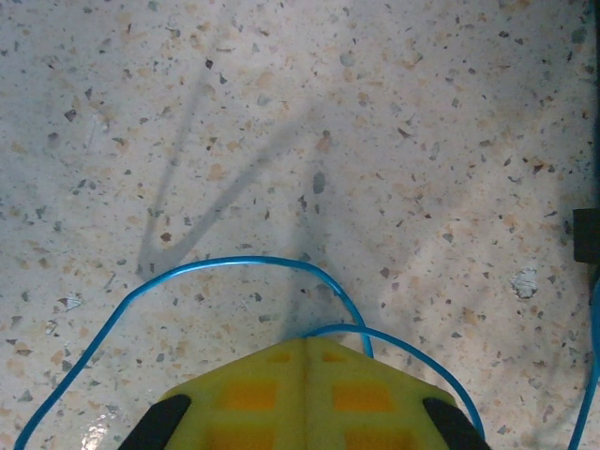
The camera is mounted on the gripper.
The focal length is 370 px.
<question>Let me know the depth of the surface at (12, 142).</question>
<answer>3.5 in.</answer>
<question>In this picture, how far from the camera is the surface at (348, 149)?</question>
<answer>3.8 in.</answer>
<question>what is distance between the speckled tabletop at (375, 112) and the surface at (348, 149)</question>
<answer>0.5 in.</answer>
<question>What's the z-distance of the speckled tabletop at (375, 112) from the camera?</question>
<answer>3.8 in.</answer>
<question>Checking: how far is the surface at (361, 316) from the surface at (76, 94)?</question>
<answer>3.6 in.</answer>
